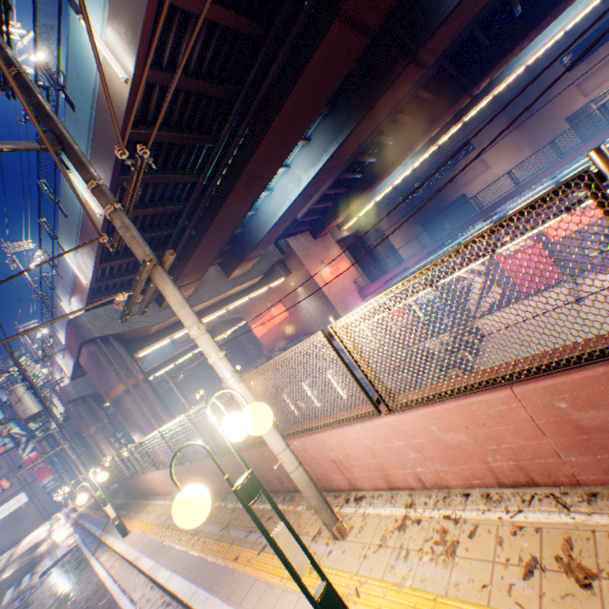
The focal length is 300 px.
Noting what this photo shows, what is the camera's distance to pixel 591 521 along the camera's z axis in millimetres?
2293

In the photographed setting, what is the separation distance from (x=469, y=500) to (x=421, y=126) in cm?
2421

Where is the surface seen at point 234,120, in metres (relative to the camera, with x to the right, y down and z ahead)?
(-2.23, -5.88, 9.73)

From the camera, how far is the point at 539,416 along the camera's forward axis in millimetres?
2500

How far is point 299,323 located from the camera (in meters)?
31.0

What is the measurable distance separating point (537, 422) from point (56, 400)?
45.2m

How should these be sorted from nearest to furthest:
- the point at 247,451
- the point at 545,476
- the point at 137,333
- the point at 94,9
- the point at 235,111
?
the point at 545,476
the point at 247,451
the point at 94,9
the point at 235,111
the point at 137,333

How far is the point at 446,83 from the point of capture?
19.6 m

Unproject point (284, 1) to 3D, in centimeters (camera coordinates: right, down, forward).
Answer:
(-52, -774, 778)

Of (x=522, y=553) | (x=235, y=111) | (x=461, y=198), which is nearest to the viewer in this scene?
(x=522, y=553)

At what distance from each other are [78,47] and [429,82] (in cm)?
1837

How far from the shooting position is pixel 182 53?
757 centimetres

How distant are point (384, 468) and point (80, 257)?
1509cm

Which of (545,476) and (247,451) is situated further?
(247,451)

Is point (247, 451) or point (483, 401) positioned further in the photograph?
point (247, 451)

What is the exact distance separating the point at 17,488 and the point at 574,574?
65.2m

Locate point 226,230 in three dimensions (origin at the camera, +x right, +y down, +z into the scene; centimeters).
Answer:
(-366, -348, 1437)

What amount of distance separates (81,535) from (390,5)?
2617 centimetres

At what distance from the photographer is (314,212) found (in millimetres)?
27719

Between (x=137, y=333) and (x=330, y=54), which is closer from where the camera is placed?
(x=330, y=54)

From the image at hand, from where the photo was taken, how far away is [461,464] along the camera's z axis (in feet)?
10.3

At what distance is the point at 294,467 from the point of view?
3.80 m

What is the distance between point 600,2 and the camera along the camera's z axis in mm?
28359
